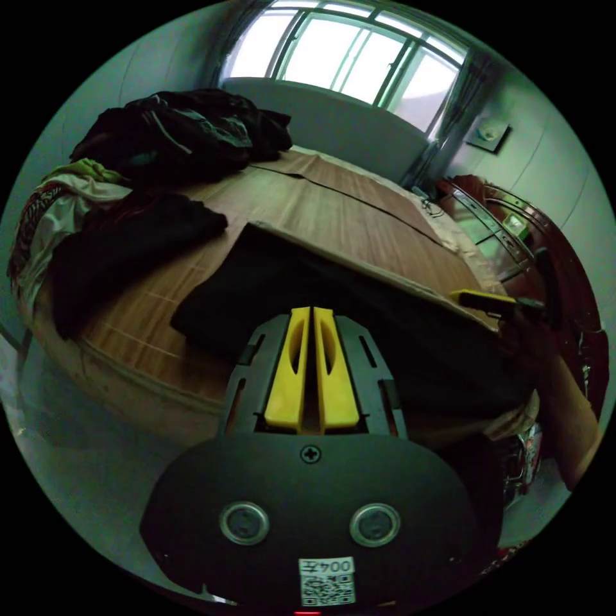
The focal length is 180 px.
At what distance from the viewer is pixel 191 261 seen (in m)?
0.31

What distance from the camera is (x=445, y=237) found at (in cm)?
102.5

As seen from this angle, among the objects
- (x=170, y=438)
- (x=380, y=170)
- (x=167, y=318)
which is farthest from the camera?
(x=380, y=170)

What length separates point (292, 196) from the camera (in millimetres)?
583

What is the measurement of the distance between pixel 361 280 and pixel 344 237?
0.703ft

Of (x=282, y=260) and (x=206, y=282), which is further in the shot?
(x=282, y=260)

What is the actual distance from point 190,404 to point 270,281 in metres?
0.23

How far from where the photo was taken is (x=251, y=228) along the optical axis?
0.34m

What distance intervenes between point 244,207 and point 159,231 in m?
0.26

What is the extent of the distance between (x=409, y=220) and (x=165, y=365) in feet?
3.96

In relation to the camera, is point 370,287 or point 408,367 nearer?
point 408,367

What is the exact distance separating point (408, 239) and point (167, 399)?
93.8cm

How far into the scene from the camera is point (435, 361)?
1.086 feet

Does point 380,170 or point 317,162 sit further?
point 380,170

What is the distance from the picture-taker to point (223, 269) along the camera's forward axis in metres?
0.30

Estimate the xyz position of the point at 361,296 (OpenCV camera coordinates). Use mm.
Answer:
(105, -33, 356)

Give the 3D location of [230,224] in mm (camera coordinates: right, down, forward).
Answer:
(-202, -224, 403)

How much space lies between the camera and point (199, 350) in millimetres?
229

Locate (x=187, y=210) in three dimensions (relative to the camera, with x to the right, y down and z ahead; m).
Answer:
(-0.301, -0.254, 0.345)

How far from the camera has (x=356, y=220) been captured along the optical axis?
24.71 inches

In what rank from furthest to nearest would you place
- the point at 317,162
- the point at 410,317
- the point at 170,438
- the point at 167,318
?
the point at 317,162 → the point at 410,317 → the point at 167,318 → the point at 170,438

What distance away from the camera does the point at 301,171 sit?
0.75 m

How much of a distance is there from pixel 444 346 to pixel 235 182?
855 millimetres
